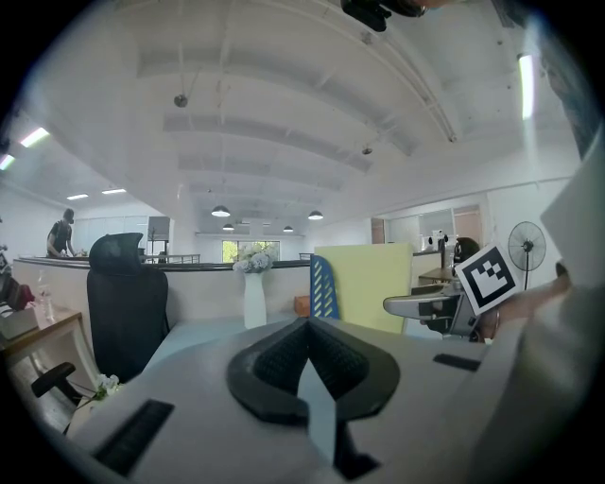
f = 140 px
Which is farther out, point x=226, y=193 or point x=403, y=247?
Point x=226, y=193.
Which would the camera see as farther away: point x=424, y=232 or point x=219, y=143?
Point x=424, y=232.
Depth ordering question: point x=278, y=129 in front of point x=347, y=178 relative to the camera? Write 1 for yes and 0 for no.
1
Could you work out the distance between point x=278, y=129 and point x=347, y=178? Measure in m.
About 2.72 m.
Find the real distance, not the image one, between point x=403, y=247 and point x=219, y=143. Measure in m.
About 4.14 m.
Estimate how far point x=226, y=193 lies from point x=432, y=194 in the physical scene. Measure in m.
About 5.90 m.
